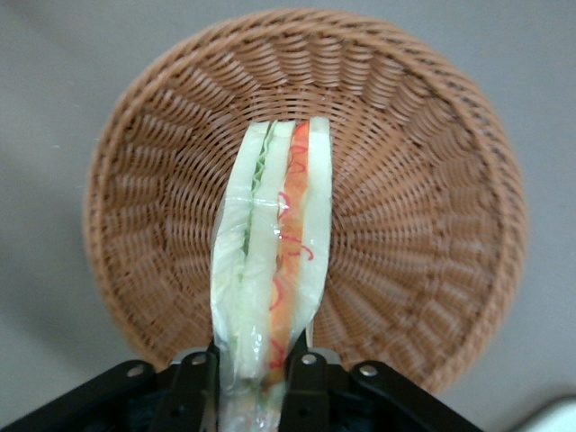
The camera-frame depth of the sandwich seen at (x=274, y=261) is 14.5 cm.
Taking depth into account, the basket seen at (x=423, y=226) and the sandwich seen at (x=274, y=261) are 15.8 cm apart.
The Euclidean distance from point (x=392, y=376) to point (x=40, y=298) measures 34.1 cm.
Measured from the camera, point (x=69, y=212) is 29.8 cm away.
